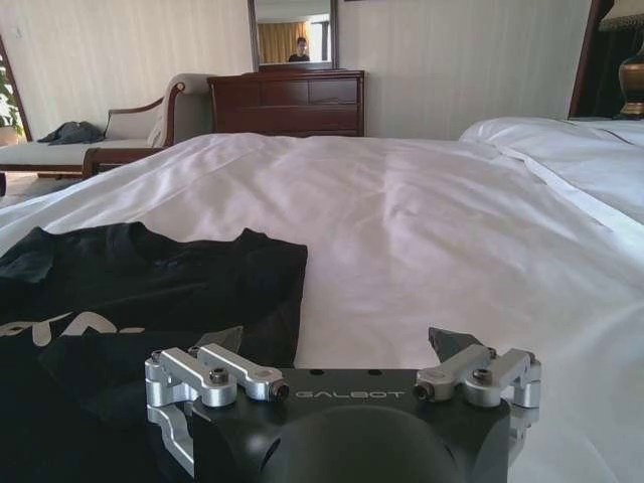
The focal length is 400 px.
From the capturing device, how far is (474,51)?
3007mm

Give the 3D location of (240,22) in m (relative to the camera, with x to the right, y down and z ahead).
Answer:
(-0.626, -1.807, 3.193)

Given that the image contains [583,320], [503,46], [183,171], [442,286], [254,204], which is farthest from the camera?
[503,46]

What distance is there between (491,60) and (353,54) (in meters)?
1.063

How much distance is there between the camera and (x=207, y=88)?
9.735ft

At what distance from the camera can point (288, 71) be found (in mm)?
2888

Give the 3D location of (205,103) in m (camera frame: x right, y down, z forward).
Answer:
(-0.872, -1.099, 3.061)

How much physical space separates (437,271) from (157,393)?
0.350m

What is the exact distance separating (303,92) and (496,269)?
2704 mm

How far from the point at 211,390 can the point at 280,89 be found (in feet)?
9.912

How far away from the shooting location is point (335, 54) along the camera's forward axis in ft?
10.201

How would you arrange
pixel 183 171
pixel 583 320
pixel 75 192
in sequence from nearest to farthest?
pixel 583 320, pixel 75 192, pixel 183 171

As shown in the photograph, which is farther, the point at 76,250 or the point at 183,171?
the point at 183,171

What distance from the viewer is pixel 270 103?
2937 millimetres

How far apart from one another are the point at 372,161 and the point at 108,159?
1.222m

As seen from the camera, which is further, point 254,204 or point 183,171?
point 183,171

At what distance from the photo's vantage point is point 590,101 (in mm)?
2860

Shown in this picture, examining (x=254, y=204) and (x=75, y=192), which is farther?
(x=75, y=192)

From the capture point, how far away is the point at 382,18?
3025 mm

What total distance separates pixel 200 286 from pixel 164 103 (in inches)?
110.91

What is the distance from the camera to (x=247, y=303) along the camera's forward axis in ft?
1.242

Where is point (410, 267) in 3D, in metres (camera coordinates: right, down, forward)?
(0.107, 0.027, 0.457)

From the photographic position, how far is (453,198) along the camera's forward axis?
0.659 meters
